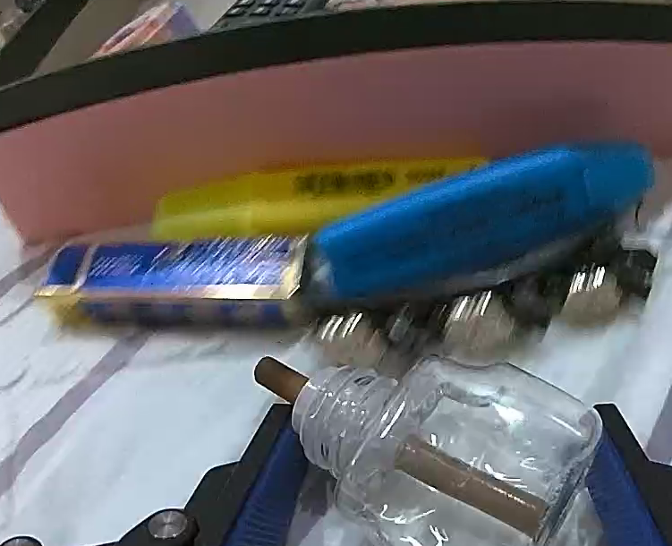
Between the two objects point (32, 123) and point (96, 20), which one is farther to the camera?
point (96, 20)

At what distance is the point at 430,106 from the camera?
0.152m

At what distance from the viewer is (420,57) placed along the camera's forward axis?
0.141m

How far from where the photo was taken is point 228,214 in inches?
5.97

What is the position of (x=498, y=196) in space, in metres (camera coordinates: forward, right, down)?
(0.139, 0.042, -0.020)

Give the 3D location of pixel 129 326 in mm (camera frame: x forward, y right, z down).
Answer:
(147, -58, 15)

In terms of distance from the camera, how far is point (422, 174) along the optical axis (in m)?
0.160

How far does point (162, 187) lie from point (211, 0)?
17.6 centimetres

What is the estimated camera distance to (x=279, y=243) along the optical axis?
14.2cm

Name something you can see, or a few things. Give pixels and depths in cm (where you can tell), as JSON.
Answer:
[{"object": "striped bedsheet", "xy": [32, 455], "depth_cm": 12.3}, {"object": "clear glass bottle", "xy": [453, 482]}]

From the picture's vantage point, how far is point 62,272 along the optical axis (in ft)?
0.484

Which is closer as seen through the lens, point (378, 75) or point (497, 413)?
point (497, 413)

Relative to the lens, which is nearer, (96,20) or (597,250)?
(597,250)

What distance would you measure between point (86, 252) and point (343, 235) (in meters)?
0.077

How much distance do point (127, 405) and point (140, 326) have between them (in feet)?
0.080

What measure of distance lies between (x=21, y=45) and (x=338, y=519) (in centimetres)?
19.7

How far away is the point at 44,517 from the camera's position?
0.366 feet

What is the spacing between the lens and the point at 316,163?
0.164 meters
